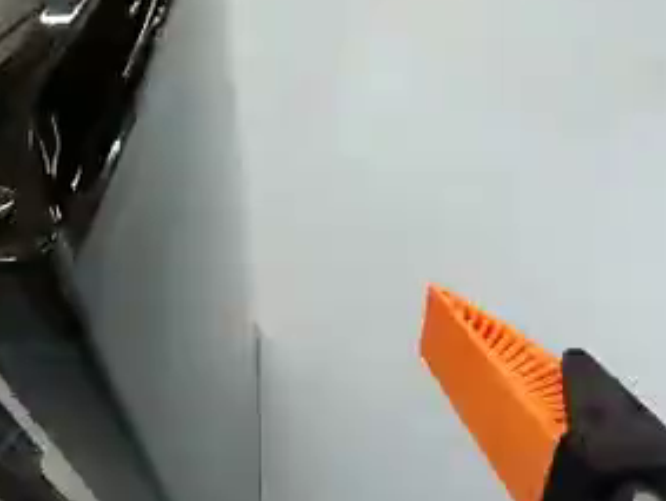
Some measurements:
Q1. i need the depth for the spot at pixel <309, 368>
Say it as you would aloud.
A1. Ninety-one centimetres

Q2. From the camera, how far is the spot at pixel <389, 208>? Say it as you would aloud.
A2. One hundred seventeen centimetres

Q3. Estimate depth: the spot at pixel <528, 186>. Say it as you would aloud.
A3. One hundred twenty-five centimetres

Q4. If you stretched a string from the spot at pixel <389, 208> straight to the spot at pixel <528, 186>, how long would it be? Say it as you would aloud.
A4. Twenty-nine centimetres

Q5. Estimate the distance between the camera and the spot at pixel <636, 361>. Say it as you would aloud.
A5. One hundred three centimetres

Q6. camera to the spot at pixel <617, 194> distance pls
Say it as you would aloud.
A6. One hundred twenty-seven centimetres

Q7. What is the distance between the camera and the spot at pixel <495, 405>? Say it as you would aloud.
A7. Sixteen centimetres

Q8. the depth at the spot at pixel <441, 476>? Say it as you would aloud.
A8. Eighty-four centimetres

